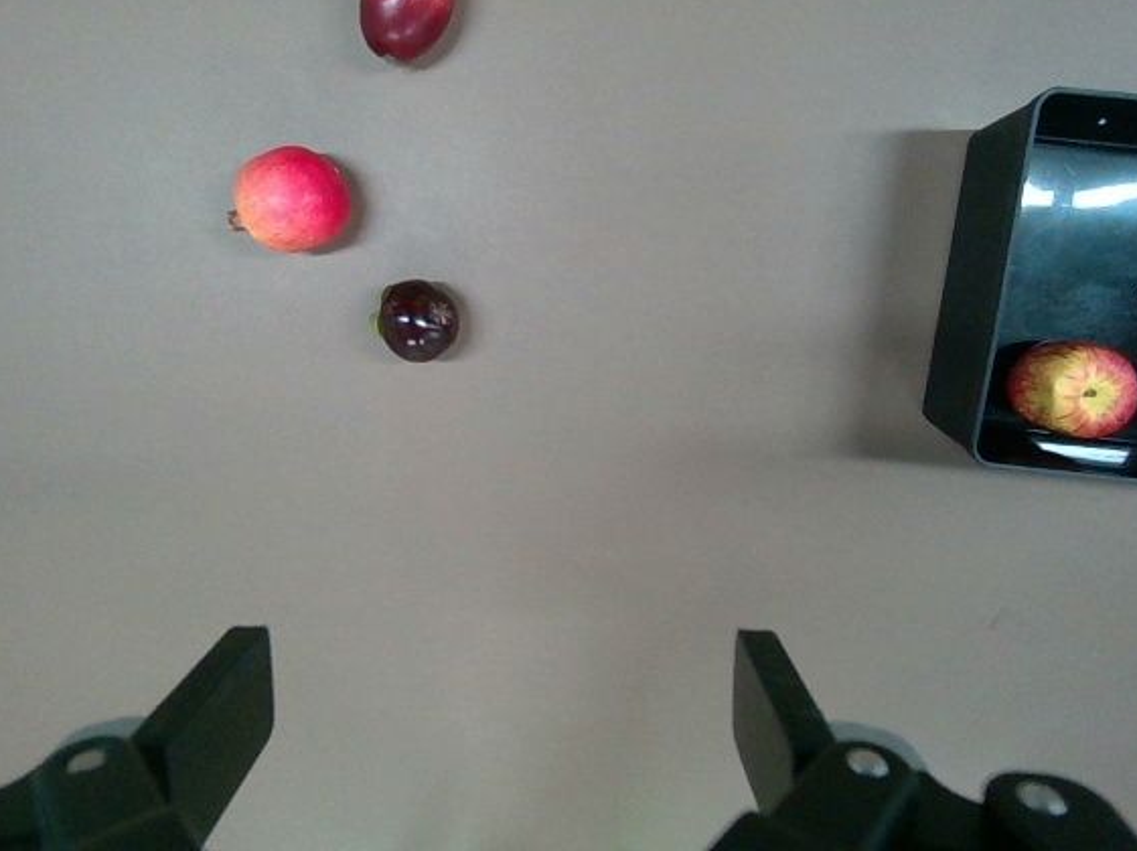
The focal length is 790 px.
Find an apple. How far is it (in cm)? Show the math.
Location: (1075, 390)
Edge pixels: (1074, 341), (1074, 436)
Size in the image = 436 − 341 = 95 px
True size ≈ 6.7 cm
Distance from the camera = focal length × true size ÷ size in the image = 790 × 6.7 ÷ 95 = 55.7 cm
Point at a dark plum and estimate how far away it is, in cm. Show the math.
Location: (416, 319)
Edge pixels: (387, 289), (447, 349)
Size in the image = √((447 − 387)² + (349 − 289)²) = 85 px
True size ≈ 6.2 cm
Distance from the camera = focal length × true size ÷ size in the image = 790 × 6.2 ÷ 85 = 57.6 cm
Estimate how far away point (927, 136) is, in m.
0.582
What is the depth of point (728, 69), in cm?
57.9
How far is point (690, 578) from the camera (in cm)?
63.9
